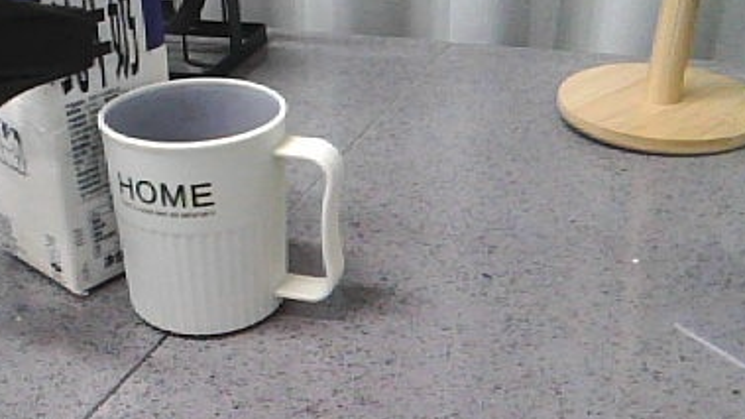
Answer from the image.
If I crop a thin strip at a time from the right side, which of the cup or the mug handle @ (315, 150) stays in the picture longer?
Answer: the cup
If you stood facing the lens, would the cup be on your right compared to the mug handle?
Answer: yes
